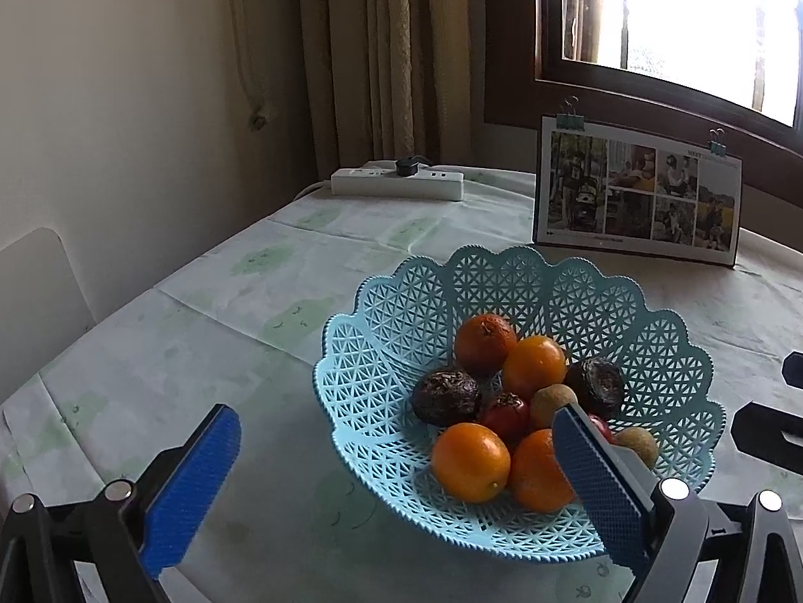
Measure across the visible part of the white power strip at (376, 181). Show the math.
Actual span ≈ 18.8 cm
Endpoints: (330, 179), (462, 185)
Span in the image = √((462 − 330)² + (185 − 179)²) = 132 px
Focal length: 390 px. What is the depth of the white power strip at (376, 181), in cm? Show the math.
Depth = focal length × actual span / span in the image = 390 × 18.8 / 132 = 55.5 cm
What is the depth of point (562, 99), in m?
0.718
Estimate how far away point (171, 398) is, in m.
0.230
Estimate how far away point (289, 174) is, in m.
0.870
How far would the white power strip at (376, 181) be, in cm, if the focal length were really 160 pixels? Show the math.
Depth = focal length × actual span / span in the image = 160 × 18.8 / 132 = 22.8 cm
